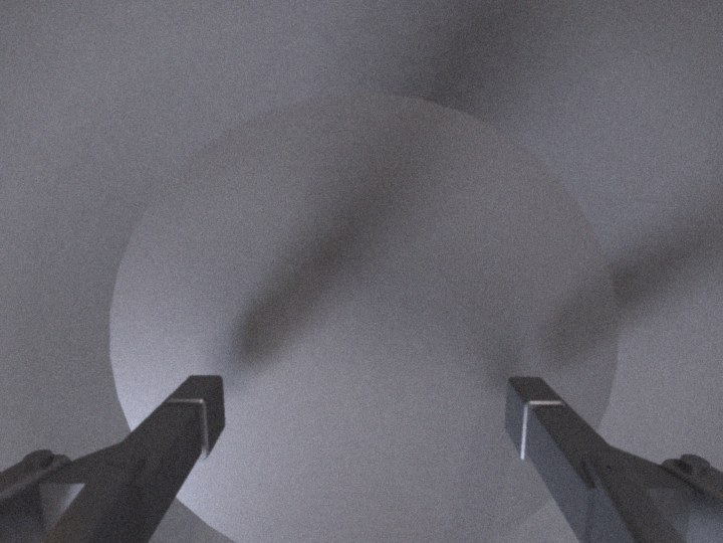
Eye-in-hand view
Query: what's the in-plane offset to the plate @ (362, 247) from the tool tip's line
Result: Left: 0.0 inches, then up: 1.6 inches
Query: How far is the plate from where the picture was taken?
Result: 5.2 inches
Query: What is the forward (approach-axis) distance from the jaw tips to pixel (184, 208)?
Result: 0.3 inches
